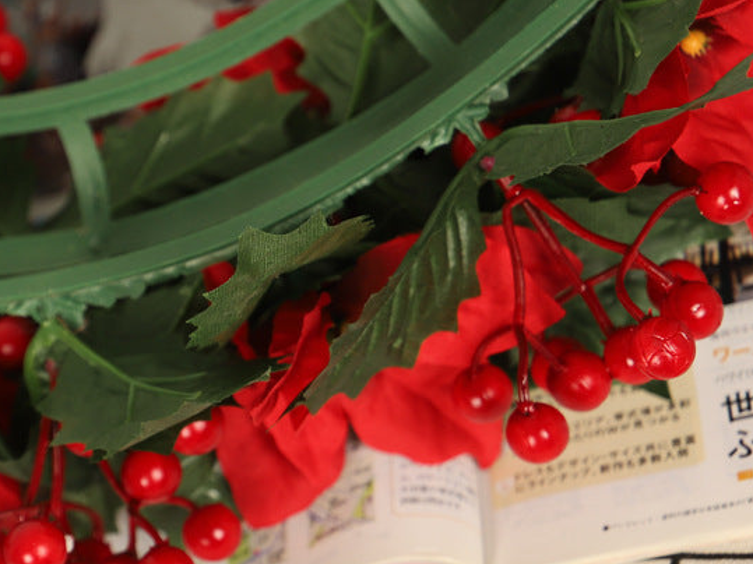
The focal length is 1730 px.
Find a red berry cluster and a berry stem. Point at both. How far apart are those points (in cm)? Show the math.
Red berry cluster: at (76, 560), depth ≈ 37.2 cm
Berry stem: at (636, 251), depth ≈ 34.0 cm
Difference in the image plane ≈ 13.2 cm
Depth difference = 37.2 - 34.0 = 3.2 cm
Distance = sqrt(difference in the image plane^2 + depth difference^2) = sqrt(13.2^2 + 3.2^2) = 13.6 cm
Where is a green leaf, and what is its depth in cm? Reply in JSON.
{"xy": [132, 374], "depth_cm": 35.7}
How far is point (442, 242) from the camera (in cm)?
33.9
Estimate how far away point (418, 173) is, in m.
0.374
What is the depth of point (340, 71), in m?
0.376
